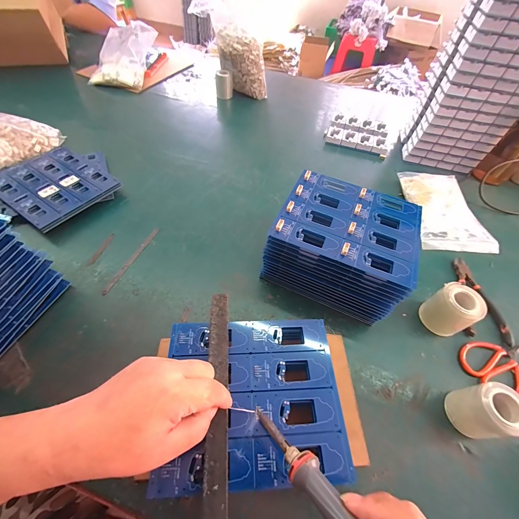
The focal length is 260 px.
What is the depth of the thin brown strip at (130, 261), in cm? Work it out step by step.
Endpoints: (158, 228), (102, 295)
Actual span ≈ 14.8 cm
Span in the image = √((158 - 102)² + (295 - 228)²) = 87 px
Distance = focal length · actual span / span in the image = 260 · 14.8 / 87 = 44.2 cm
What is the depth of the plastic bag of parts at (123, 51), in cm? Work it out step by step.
Endpoints: (134, 20), (114, 86)
Actual span ≈ 22.6 cm
Span in the image = √((134 - 114)² + (86 - 20)²) = 69 px
Distance = focal length · actual span / span in the image = 260 · 22.6 / 69 = 85.2 cm
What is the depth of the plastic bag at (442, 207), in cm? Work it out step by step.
Endpoints: (397, 173), (499, 252)
Actual span ≈ 27.2 cm
Span in the image = √((499 - 397)² + (252 - 173)²) = 129 px
Distance = focal length · actual span / span in the image = 260 · 27.2 / 129 = 54.8 cm
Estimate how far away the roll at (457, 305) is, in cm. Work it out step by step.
Endpoints: (428, 330), (475, 290)
Actual span ≈ 9.1 cm
Span in the image = √((475 - 428)² + (330 - 290)²) = 62 px
Distance = focal length · actual span / span in the image = 260 · 9.1 / 62 = 38.2 cm
